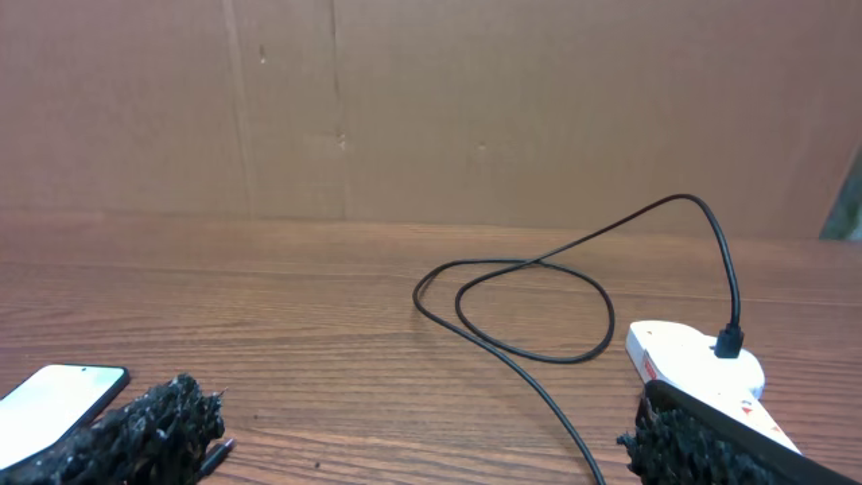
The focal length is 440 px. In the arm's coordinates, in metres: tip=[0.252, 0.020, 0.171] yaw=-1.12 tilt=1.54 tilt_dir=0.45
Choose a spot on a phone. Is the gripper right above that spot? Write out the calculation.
Phone: pixel (68, 392)
Going straight down, the gripper lands: below the image
Error right in the image ~ -0.272 m
Error up in the image ~ 0.170 m
Image right, in the arm's axes = (cos(yaw), sin(yaw)) = (cos(-1.12), sin(-1.12)) = (0.436, -0.900)
Image up, in the arm's axes = (-sin(yaw), cos(yaw)) = (0.900, 0.436)
Move = error right * image right + error up * image up = -0.272 * (0.436, -0.900) + 0.170 * (0.900, 0.436) = (0.034, 0.319) m
New position = tip + move = (0.252, 0.020) + (0.034, 0.319) = (0.286, 0.339) m
Length of the move = sqrt(0.034**2 + 0.319**2) = 0.321 m
Lined up (within 0.02 m)? 0.321 >= 0.02, so no
